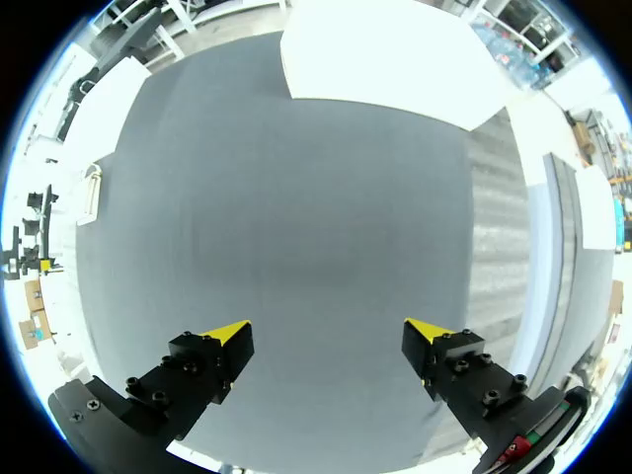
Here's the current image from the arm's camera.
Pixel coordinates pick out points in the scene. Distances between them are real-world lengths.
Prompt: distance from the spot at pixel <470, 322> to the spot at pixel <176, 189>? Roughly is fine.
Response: I'd say 635 millimetres.

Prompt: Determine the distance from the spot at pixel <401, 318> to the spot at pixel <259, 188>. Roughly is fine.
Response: About 321 millimetres.

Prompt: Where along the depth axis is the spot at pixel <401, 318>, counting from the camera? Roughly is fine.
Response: I'd estimate 323 millimetres.

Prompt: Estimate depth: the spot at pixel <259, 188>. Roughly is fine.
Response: Roughly 324 millimetres.

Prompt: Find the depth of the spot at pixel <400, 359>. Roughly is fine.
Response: It's roughly 323 millimetres from the lens.

